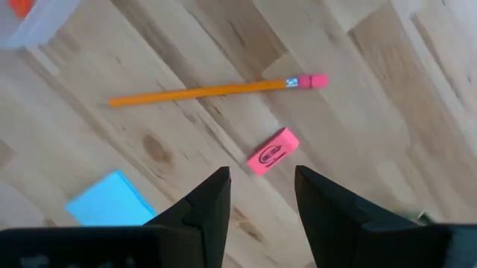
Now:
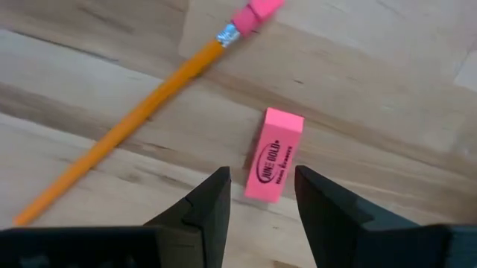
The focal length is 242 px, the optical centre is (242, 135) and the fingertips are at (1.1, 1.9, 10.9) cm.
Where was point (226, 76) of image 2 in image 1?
[277, 99]
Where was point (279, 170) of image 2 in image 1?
[272, 160]
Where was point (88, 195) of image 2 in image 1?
[159, 112]
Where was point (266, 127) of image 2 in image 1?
[279, 136]
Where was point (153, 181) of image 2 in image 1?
[201, 126]
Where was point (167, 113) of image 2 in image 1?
[235, 98]
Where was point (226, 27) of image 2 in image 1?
[293, 79]
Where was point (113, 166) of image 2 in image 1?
[185, 106]
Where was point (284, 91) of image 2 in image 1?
[299, 124]
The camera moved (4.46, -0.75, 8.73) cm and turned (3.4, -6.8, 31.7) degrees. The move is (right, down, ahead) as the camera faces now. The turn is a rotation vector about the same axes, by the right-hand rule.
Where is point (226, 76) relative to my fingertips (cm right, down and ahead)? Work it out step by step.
In image 1: (277, 99)
Lens distortion: small
Without the rotation = (277, 99) rotated by (-3.4, 6.8, -31.7) degrees = (284, 91)
Disparity in x = 284 − 226 = 58 px
Pixels from centre = 284 − 242 = 42 px
Depth = (focal length × move right − pixels from centre × move ahead) ÷ disparity = (242 × 4.46 − 42 × 8.73) ÷ 58 = (1079.32 − 366.66) ÷ 58 = 712.66 ÷ 58 = 12.3 cm
Right of the camera = (x − centre x) × depth ÷ focal length = (226 − 242) × 12.3 ÷ 242 = -0.8 cm
Down from the camera = (y − centre y) × depth ÷ focal length = (76 − 135) × 12.3 ÷ 242 = -3.0 cm
From the fingertips = (right, down, depth) − fingertips = (-0.8, -3.0, 12.3) − (1.1, 1.9, 10.9) = (-1.9, -4.9, 1.4) cm
Between the fingers? no
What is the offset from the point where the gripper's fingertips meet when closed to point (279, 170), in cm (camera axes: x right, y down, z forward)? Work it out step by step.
In image 1: (272, 160)
Lens distortion: small
Without the rotation = (272, 160) rotated by (-3.4, 6.8, -31.7) degrees = (314, 147)
Disparity in x = 314 − 279 = 35 px
Pixels from centre = 314 − 242 = 72 px
Depth = (focal length × move right − pixels from centre × move ahead) ÷ disparity = (242 × 4.46 − 72 × 8.73) ÷ 35 = (1079.32 − 628.56) ÷ 35 = 450.76 ÷ 35 = 12.9 cm
Right of the camera = (x − centre x) × depth ÷ focal length = (279 − 242) × 12.9 ÷ 242 = 2.0 cm
Down from the camera = (y − centre y) × depth ÷ focal length = (170 − 135) × 12.9 ÷ 242 = 1.9 cm
From the fingertips = (right, down, depth) − fingertips = (2.0, 1.9, 12.9) − (1.1, 1.9, 10.9) = (0.9, 0.0, 2.0) cm
Between the fingers? no
